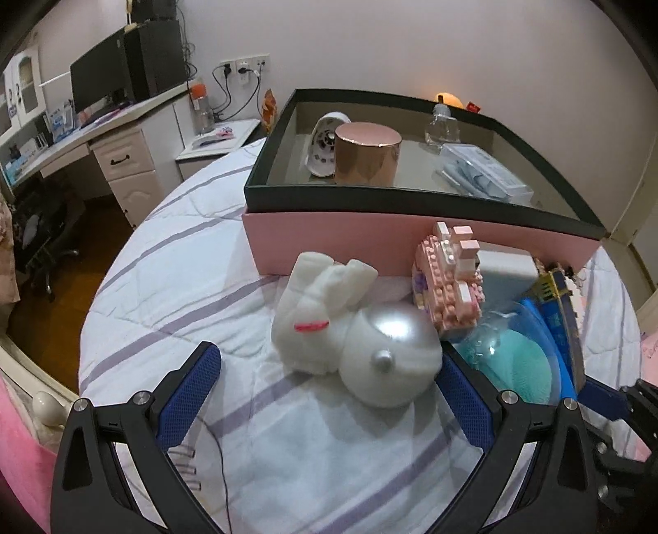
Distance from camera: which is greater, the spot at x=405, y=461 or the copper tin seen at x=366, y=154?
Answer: the copper tin seen at x=366, y=154
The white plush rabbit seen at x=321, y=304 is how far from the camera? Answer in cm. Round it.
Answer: approximately 9 cm
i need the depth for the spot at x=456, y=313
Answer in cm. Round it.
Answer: approximately 9 cm
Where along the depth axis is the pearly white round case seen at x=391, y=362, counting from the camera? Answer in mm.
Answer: approximately 83 mm
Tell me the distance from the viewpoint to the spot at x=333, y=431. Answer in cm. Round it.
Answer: approximately 9 cm
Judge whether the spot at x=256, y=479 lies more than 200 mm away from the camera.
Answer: nope
